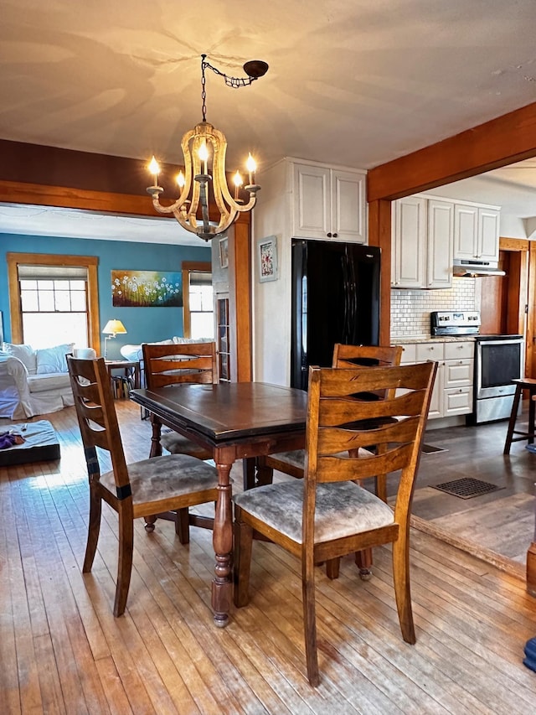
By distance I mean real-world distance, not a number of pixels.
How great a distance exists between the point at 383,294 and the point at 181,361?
2.12 meters

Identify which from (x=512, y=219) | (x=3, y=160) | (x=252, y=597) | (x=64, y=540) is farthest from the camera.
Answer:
(x=512, y=219)

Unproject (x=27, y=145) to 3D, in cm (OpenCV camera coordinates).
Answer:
(-165, -145, 326)

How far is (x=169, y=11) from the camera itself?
6.18ft

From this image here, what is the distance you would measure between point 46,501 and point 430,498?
2.43m

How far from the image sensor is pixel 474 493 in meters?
3.06

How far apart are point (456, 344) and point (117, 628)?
13.5ft

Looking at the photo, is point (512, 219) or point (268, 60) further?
point (512, 219)

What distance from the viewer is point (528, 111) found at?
2.72m

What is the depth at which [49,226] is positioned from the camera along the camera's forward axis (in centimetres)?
690

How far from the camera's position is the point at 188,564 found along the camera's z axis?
2217mm

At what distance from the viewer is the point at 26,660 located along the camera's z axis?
1582mm

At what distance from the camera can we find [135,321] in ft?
27.5

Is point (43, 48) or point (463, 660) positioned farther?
point (43, 48)

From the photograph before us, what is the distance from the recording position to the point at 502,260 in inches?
246

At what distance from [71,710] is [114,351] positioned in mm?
7246

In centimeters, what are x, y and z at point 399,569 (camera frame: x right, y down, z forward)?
(45, 73, 164)

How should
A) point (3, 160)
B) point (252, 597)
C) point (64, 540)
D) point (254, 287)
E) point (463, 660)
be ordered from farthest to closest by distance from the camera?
1. point (254, 287)
2. point (3, 160)
3. point (64, 540)
4. point (252, 597)
5. point (463, 660)

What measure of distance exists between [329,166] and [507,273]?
3606 mm

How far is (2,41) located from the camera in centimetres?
206

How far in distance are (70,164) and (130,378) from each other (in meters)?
4.47

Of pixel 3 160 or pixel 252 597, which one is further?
pixel 3 160

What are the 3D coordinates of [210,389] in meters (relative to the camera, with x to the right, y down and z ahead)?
(-0.31, 0.17, 2.54)
